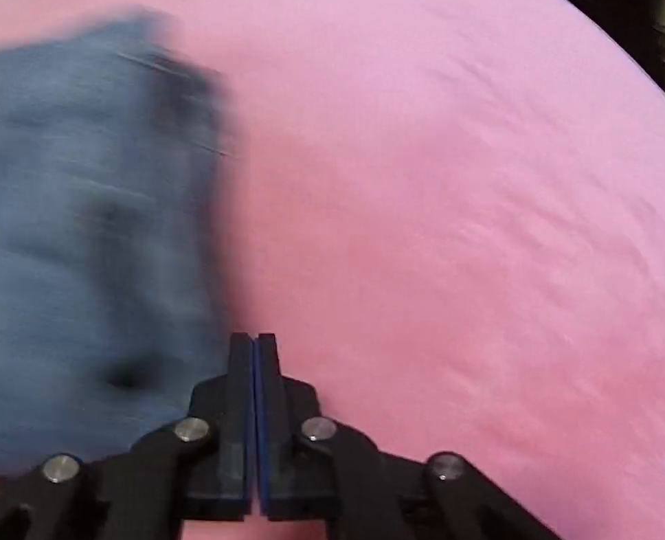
Can you tell how far the jeans at [37, 243] is from the camera? Roughly is fine.
about 127 mm
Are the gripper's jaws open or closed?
The gripper's jaws are closed, with the two fingertips together.
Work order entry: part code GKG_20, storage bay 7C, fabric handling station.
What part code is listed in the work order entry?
The part code listed is GKG_20.
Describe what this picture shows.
A black gripper points toward a pink, soft-looking surface with a blurry piece of blue denim-like fabric on the left.
I want to know how far the spot at pixel [450, 26] is from the camera. Roughly is fine.
about 234 mm
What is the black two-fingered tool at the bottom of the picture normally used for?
Gripping and picking up objects
What distance separates the spot at pixel [373, 247] from the camera? Roughly is fine.
about 172 mm
